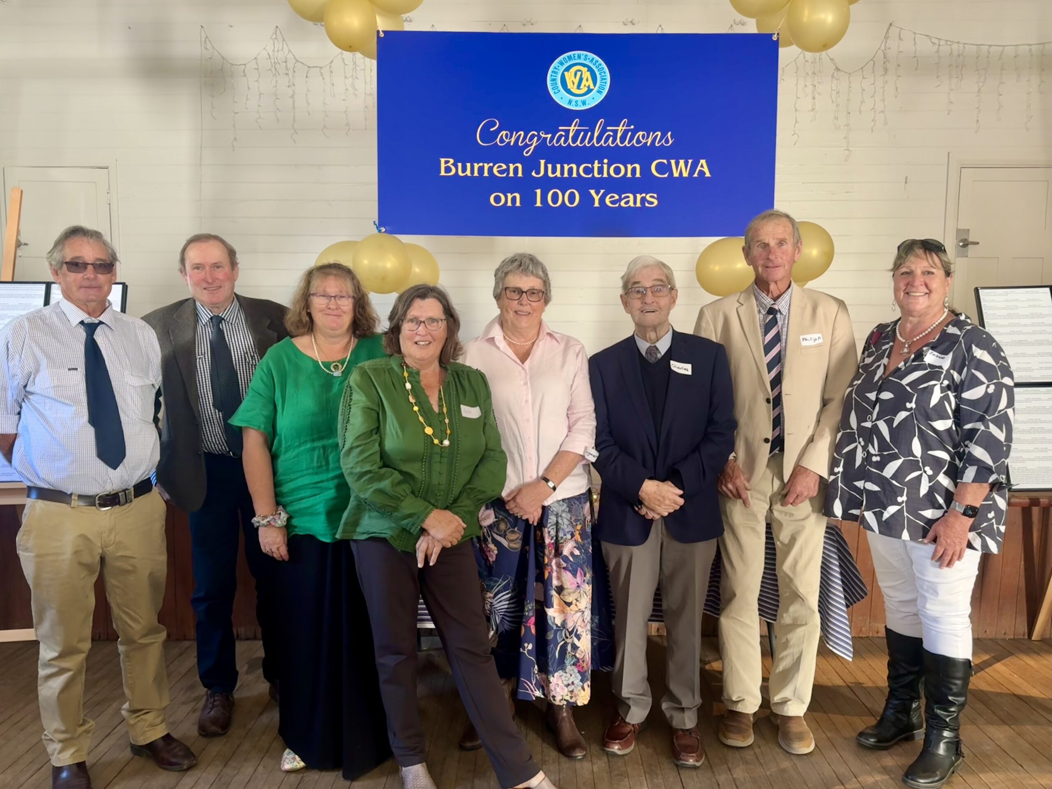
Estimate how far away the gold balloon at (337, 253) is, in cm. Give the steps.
Opposite edges: (314, 263), (359, 241)
Actual size ≈ 27.3 cm
Apparent size = sqrt((359 - 314)^2 + (263 - 241)^2) = 50 px
Focal length ≈ 710 px
Depth = focal length * actual size / apparent size = 710 * 27.3 / 50 = 387.7 cm
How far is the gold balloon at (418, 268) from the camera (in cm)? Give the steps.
Opposite edges: (405, 243), (405, 289)
Actual size ≈ 26.8 cm
Apparent size = 289 - 243 = 46 px
Depth = focal length * actual size / apparent size = 710 * 26.8 / 46 = 413.7 cm
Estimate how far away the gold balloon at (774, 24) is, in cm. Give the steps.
Opposite edges: (786, 6), (792, 45)
Actual size ≈ 20.6 cm
Apparent size = sqrt((792 - 786)^2 + (45 - 6)^2) = 39 px
Depth = focal length * actual size / apparent size = 710 * 20.6 / 39 = 375.0 cm
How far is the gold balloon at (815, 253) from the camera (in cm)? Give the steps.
Opposite edges: (811, 222), (803, 286)
Actual size ≈ 34.1 cm
Apparent size = sqrt((811 - 803)^2 + (286 - 222)^2) = 64 px
Depth = focal length * actual size / apparent size = 710 * 34.1 / 64 = 378.3 cm
